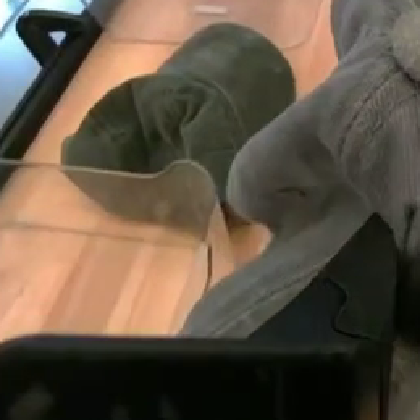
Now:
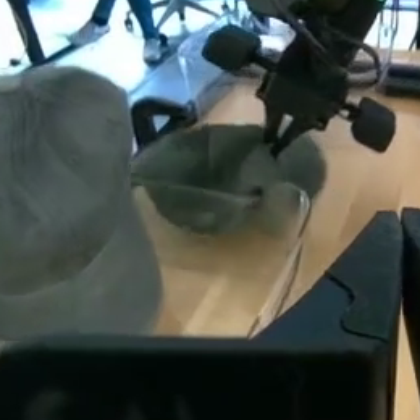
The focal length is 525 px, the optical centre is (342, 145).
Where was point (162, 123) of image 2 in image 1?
[60, 38]
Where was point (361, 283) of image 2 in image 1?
on the gripper
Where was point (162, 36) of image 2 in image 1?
out of view
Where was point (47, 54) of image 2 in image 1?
out of view
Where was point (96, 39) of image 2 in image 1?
out of view
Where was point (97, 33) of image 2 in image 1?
out of view
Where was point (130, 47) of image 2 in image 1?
out of view
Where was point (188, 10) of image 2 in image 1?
out of view
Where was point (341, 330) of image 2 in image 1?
on the gripper
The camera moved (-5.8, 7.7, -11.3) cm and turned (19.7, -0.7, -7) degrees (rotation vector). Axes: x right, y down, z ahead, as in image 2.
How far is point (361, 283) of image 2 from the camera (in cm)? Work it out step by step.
Match in image 1: it moves with the camera, so can't triangulate
Depth by eye: about 7.2 cm
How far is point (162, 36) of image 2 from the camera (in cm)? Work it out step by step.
Match in image 1: out of view, so can't triangulate
Depth by eye: about 309.5 cm
